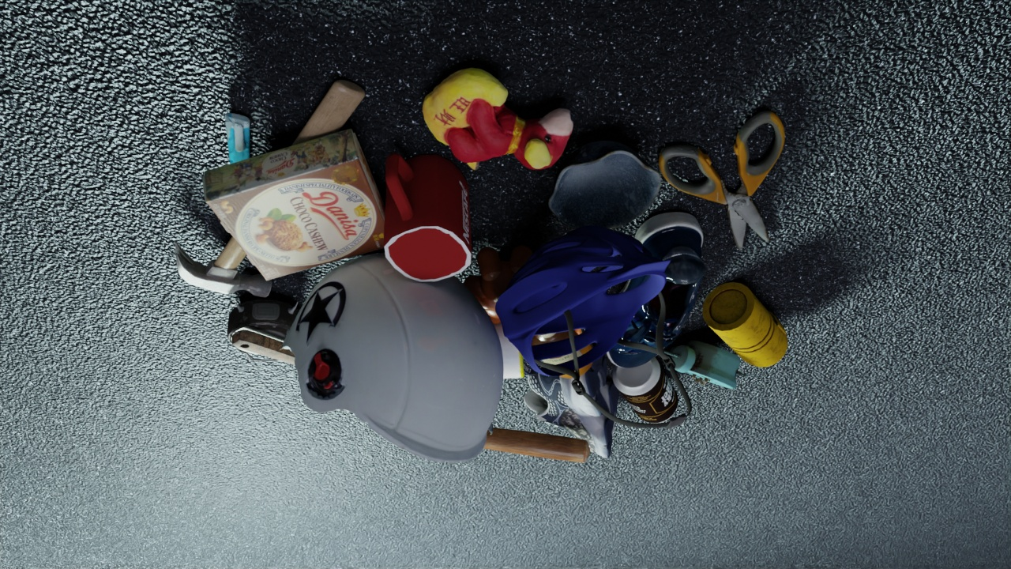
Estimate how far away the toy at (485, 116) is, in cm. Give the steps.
Edge pixels: (426, 95), (560, 158)
True size parallel to the image plane ≈ 13.7 cm
Size in the image = sqrt((560 - 426)^2 + (158 - 95)^2) = 148 px
Focal length ≈ 720 px
Distance from the camera = focal length * true size / size in the image = 720 * 13.7 / 148 = 66.6 cm
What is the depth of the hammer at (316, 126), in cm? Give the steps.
Edge pixels: (335, 81), (231, 294)
True size parallel to the image plane ≈ 24.2 cm
Size in the image = sqrt((335 - 231)^2 + (294 - 81)^2) = 237 px
Distance from the camera = focal length * true size / size in the image = 720 * 24.2 / 237 = 73.5 cm
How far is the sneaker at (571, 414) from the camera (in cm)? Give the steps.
Edge pixels: (603, 358), (603, 458)
True size parallel to the image plane ≈ 15.4 cm
Size in the image = 458 - 358 = 100 px
Distance from the camera = focal length * true size / size in the image = 720 * 15.4 / 100 = 110.9 cm
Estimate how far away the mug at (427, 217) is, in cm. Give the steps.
Edge pixels: (427, 154), (427, 281)
True size parallel to the image plane ≈ 12.7 cm
Size in the image = 281 - 154 = 127 px
Distance from the camera = focal length * true size / size in the image = 720 * 12.7 / 127 = 72.0 cm
